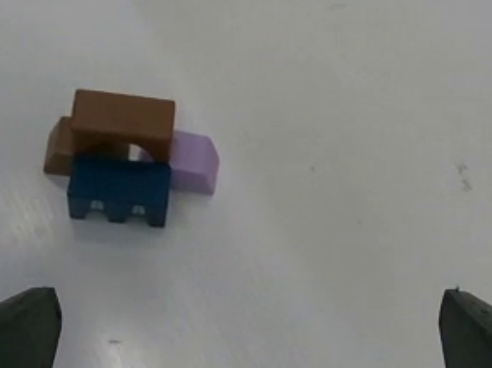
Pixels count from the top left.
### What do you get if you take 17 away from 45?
It makes 28

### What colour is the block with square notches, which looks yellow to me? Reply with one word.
Blue

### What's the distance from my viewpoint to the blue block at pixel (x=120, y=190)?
15.8 in

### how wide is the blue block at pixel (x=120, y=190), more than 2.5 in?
no

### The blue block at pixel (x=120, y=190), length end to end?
2.3 in

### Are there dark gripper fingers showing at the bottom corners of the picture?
Yes, a dark finger tip shows at each bottom corner.

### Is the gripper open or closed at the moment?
The gripper is open, with its fingers spread wide apart.

